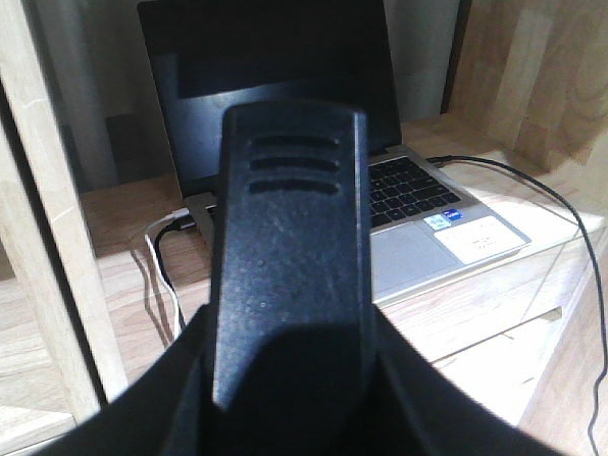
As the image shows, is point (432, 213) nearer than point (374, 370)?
No

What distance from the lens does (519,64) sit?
67.0 cm

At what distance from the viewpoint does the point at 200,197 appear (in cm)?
58.1

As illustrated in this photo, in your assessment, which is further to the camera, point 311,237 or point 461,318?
point 461,318

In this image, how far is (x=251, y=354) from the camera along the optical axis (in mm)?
93

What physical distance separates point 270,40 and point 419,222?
27.6 centimetres

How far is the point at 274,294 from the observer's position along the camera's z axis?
95 mm

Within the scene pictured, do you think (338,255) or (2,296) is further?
(2,296)

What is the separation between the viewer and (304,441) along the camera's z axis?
9.0 centimetres

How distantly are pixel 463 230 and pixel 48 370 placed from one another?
1.380ft

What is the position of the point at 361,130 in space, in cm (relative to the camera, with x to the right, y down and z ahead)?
(1.2, -2.0, 10.3)

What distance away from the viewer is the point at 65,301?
32.5 cm

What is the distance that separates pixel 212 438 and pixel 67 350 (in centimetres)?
29.0

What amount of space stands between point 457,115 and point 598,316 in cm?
35.0

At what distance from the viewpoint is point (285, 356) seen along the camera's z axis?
93 millimetres

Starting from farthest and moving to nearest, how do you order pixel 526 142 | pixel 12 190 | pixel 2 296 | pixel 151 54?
1. pixel 526 142
2. pixel 151 54
3. pixel 2 296
4. pixel 12 190

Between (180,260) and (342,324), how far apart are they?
43.9 centimetres

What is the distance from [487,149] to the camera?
72.0 cm

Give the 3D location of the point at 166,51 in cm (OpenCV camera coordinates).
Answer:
(-15.1, -19.4, 54.2)

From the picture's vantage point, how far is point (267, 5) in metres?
0.58

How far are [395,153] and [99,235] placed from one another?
0.39 meters

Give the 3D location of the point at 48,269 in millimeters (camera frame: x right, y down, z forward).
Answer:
(-153, 25, 297)

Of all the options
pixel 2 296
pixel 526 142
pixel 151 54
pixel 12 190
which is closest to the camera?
pixel 12 190
